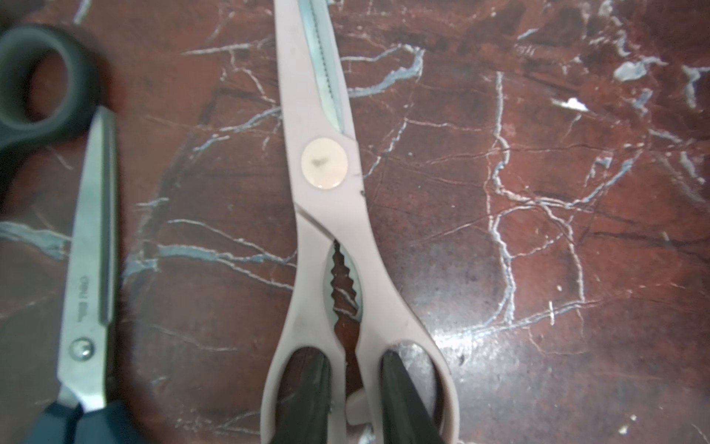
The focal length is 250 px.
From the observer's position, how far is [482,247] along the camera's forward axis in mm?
99

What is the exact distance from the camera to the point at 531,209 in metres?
0.100

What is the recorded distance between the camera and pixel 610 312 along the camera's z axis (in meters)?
0.104

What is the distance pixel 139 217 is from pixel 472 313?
13.3 cm

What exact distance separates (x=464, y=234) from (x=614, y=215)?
6.4 centimetres

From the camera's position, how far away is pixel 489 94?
0.097 metres

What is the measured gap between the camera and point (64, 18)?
3.45 inches

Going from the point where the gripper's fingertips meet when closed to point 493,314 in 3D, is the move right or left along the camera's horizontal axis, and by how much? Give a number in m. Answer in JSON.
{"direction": "right", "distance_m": 0.056}

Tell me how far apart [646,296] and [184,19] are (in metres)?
0.209

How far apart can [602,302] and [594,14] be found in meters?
0.108

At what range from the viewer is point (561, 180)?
0.328 feet

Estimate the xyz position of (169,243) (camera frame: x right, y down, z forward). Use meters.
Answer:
(-0.069, 0.008, 0.093)

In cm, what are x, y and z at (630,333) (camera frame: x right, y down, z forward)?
(11.6, 4.5, 10.5)

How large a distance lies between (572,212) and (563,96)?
44mm

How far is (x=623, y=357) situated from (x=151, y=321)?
7.55 inches

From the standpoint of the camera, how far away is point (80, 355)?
0.087 meters

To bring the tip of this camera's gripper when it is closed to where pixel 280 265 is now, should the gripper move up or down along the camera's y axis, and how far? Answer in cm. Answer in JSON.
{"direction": "up", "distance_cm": 3.4}

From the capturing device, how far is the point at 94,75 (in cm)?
8.5

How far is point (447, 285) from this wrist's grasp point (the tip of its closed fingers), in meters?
0.046

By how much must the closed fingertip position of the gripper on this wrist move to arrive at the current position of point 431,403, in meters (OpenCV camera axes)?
(0.031, 0.019, 0.006)

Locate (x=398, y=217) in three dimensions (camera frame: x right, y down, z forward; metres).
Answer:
(0.017, -0.001, 0.097)

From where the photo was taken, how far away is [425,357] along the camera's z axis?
0.328 feet
